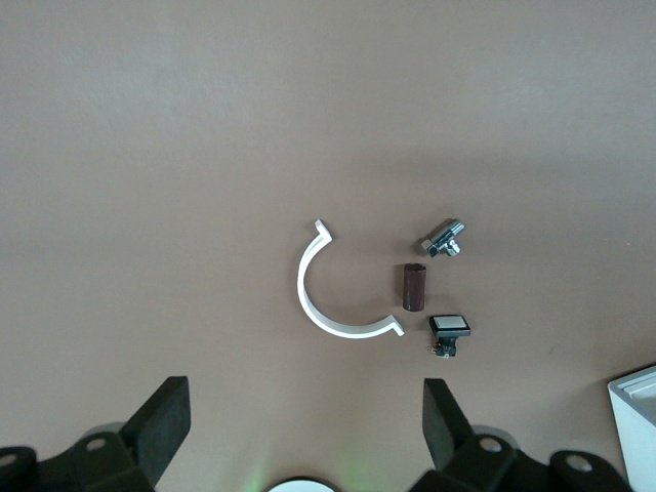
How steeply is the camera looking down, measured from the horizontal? 72 degrees
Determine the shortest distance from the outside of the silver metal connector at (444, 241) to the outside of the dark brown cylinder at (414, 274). 1.7 centimetres
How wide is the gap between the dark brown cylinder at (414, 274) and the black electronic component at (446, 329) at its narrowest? 3.3 centimetres
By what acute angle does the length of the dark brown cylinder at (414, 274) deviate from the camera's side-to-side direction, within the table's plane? 90 degrees
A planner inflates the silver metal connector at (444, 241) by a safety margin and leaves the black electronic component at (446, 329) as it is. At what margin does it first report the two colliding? 9.4 centimetres
